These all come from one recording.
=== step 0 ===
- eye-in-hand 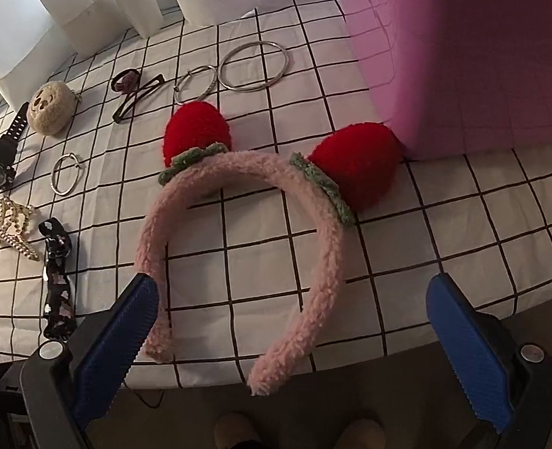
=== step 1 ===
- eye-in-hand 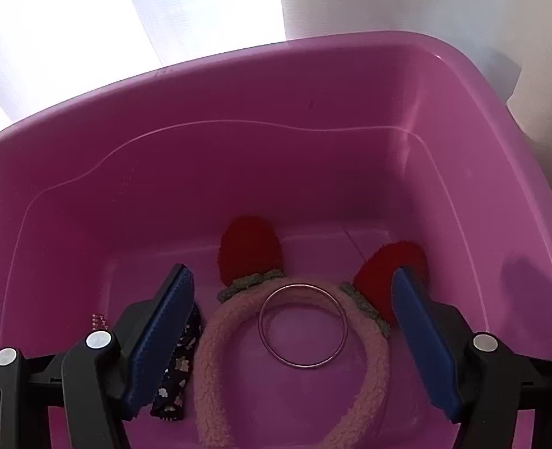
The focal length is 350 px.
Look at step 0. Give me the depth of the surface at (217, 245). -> 24.9 centimetres.
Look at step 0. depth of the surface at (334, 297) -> 19.1 centimetres.
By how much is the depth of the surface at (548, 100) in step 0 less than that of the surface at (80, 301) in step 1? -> 14.2 centimetres.
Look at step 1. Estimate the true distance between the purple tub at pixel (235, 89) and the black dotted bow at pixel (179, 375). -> 23.5 centimetres.
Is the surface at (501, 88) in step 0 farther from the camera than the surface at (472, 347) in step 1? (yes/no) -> Yes.
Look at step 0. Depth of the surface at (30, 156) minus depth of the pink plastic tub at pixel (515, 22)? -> 24.4 centimetres.
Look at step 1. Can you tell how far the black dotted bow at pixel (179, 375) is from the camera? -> 27.4 centimetres.
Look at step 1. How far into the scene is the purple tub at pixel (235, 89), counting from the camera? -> 19.4 centimetres.
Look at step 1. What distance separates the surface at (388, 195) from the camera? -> 27.3 centimetres.
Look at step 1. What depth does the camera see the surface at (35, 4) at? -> 18.3 centimetres.
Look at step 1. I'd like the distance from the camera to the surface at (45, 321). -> 24.9 centimetres.
